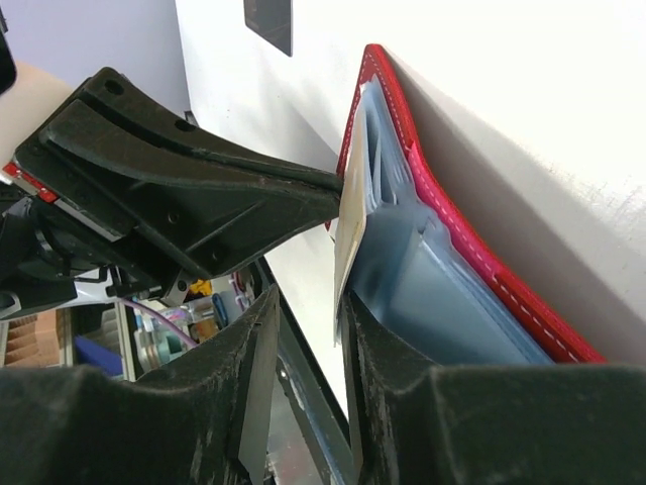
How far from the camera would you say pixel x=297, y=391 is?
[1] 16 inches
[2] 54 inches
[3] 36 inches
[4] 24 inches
[1] 16 inches

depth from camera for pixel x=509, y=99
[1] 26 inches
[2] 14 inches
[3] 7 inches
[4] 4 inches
[4] 4 inches

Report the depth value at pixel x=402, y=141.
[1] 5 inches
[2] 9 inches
[1] 5 inches

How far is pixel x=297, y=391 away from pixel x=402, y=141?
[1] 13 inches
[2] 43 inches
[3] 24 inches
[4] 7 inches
[1] 13 inches

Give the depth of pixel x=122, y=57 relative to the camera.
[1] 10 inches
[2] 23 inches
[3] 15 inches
[2] 23 inches

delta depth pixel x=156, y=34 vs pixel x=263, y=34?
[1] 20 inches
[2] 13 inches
[2] 13 inches

